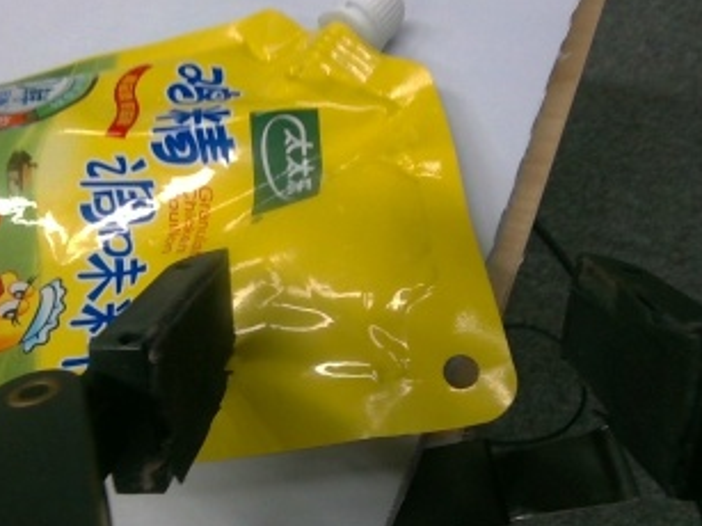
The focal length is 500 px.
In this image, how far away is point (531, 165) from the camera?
0.144 meters

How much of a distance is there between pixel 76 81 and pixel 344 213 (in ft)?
0.338

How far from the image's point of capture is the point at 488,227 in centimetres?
13.5

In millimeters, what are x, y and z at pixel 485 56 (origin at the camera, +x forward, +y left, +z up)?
(165, -45, 69)

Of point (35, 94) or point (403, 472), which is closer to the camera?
point (403, 472)

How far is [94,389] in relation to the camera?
2.72 inches

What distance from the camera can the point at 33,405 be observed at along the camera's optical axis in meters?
0.062

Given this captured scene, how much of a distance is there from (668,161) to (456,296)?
2.920 ft

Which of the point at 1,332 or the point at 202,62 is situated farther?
the point at 202,62

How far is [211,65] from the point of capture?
16.0 cm

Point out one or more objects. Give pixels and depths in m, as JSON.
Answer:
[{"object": "pouch", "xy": [323, 216], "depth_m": 0.124}]

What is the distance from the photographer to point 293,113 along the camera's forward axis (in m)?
0.140

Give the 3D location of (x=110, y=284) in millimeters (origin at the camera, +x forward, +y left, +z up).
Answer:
(126, 61, -6)

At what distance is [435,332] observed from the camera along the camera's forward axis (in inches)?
4.23

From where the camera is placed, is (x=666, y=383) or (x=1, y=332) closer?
(x=666, y=383)

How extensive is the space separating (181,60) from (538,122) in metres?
0.116

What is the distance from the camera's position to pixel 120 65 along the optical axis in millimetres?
164

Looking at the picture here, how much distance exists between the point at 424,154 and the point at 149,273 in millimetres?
78
